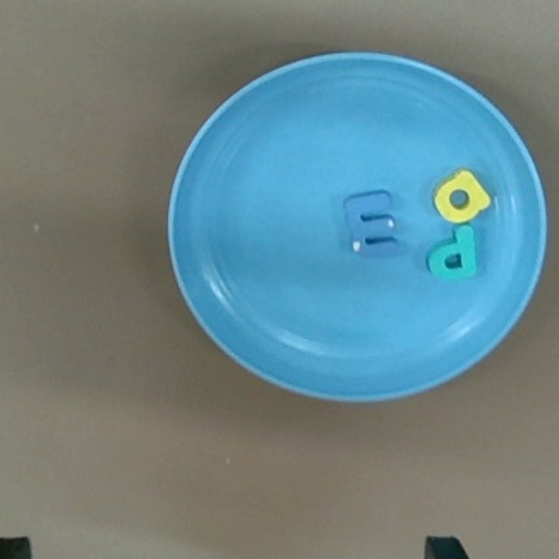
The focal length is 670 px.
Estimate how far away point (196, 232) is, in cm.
36.3
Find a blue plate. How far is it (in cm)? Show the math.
Pixel: (323, 263)
Edges: (168, 227), (544, 227)
Size in pixels = 544 - 168 = 376 px
Actual size ≈ 19.3 cm
Depth = focal length × actual size / size in pixels = 670 × 19.3 / 376 = 34.4 cm
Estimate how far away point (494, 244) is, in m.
0.36
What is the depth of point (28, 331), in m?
0.43
